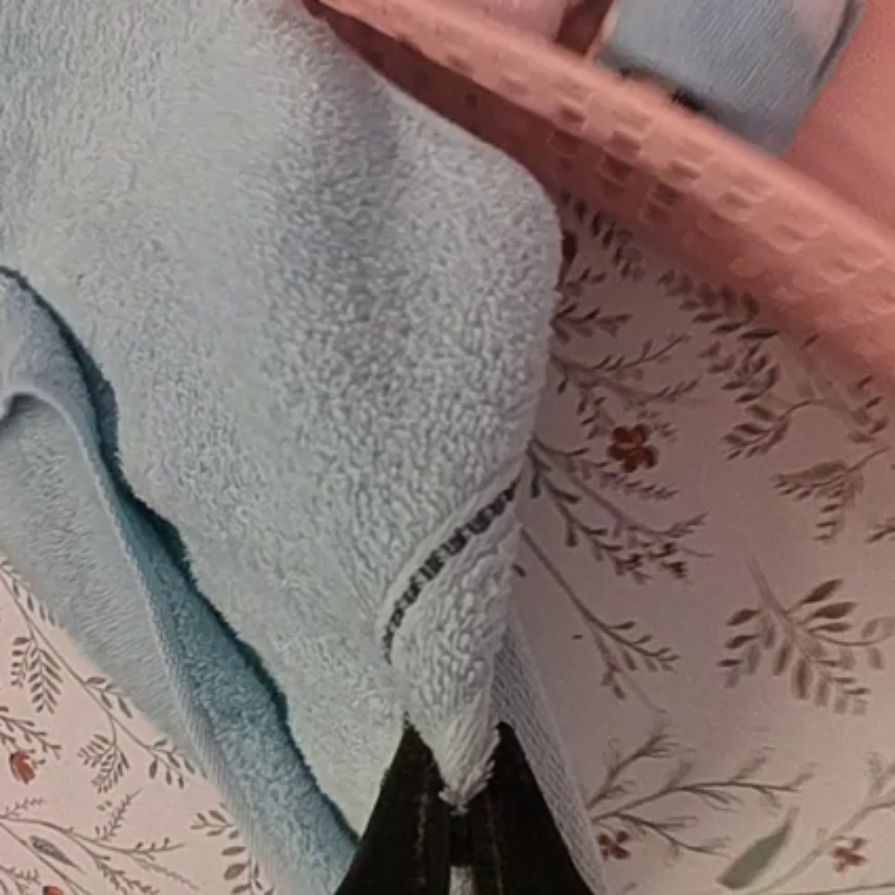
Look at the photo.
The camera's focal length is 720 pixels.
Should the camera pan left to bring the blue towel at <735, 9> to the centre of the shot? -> No.
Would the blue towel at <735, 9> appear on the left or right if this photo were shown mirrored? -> Left.
